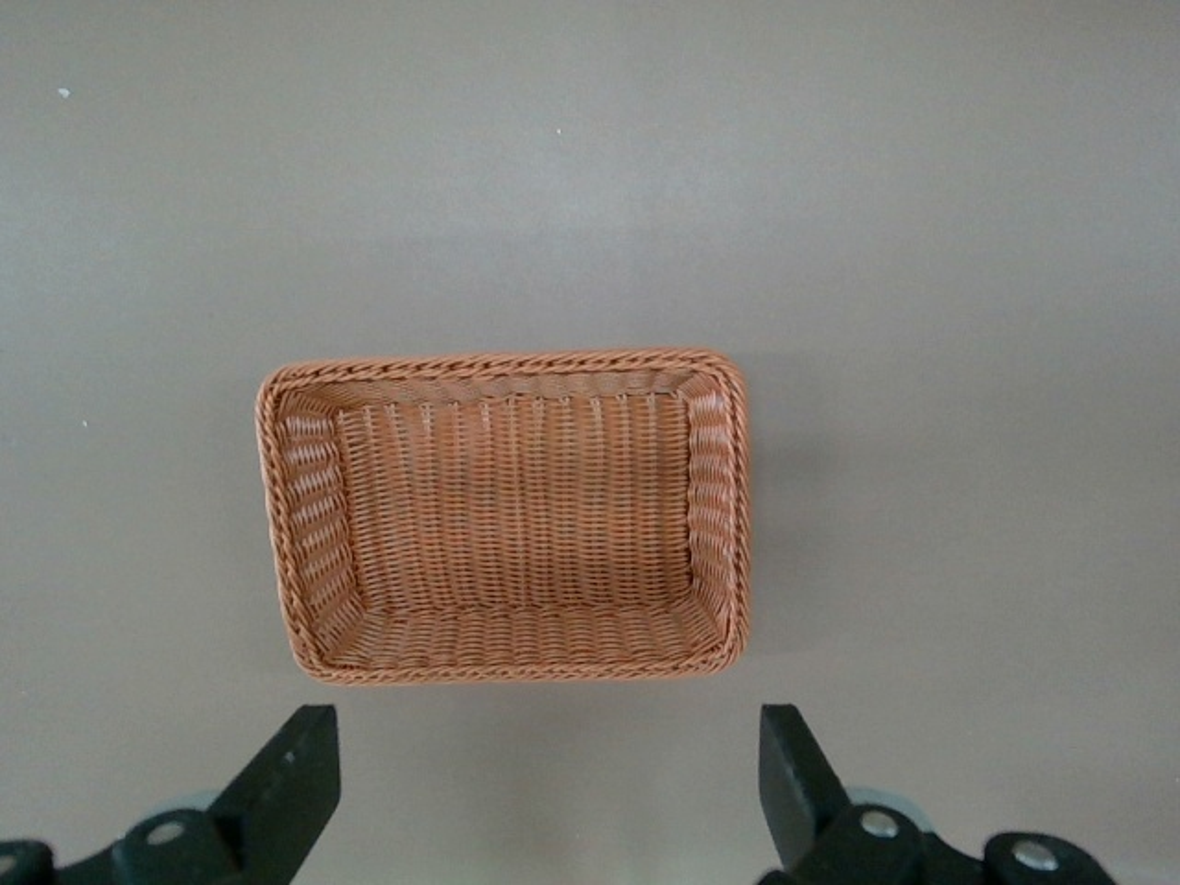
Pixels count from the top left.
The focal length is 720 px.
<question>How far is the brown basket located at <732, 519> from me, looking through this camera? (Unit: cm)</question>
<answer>50cm or so.</answer>
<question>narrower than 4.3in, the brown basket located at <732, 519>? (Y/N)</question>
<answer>N</answer>
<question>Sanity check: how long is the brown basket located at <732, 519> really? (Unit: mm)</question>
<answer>Somewhere around 338mm.</answer>
